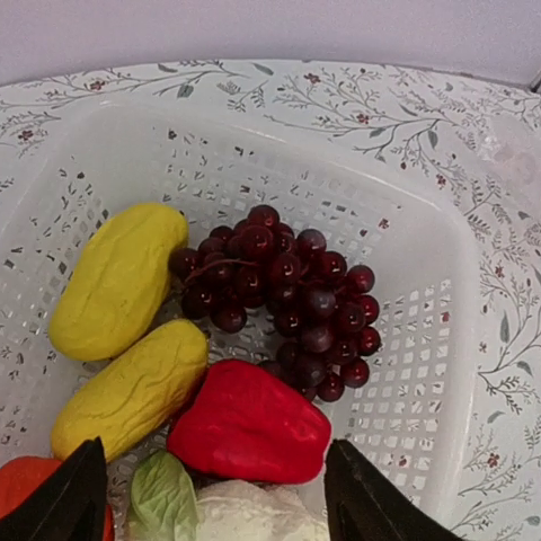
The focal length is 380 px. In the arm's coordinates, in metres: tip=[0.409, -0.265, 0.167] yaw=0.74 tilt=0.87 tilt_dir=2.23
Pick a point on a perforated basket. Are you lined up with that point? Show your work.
Perforated basket: at (399, 254)
Where the gripper would land if lowered vertically: (198, 445)
Offset right in the image ≈ 0.129 m
Offset up in the image ≈ 0.110 m
Image right, in the arm's axes = (cos(yaw), sin(yaw)) = (cos(0.74), sin(0.74)) = (0.738, 0.674)
Image up, in the arm's axes = (-sin(yaw), cos(yaw)) = (-0.674, 0.738)
Move = offset right × image right + offset up × image up = 0.129 × (0.738, 0.674) + 0.110 × (-0.674, 0.738) = (0.021, 0.168) m
New position = tip + move = (0.409, -0.265) + (0.021, 0.168) = (0.430, -0.097) m
Distance to move = √(0.021² + 0.168²) = 0.169 m
Lined up (within 0.02 m)? 0.169 ≥ 0.02, so no
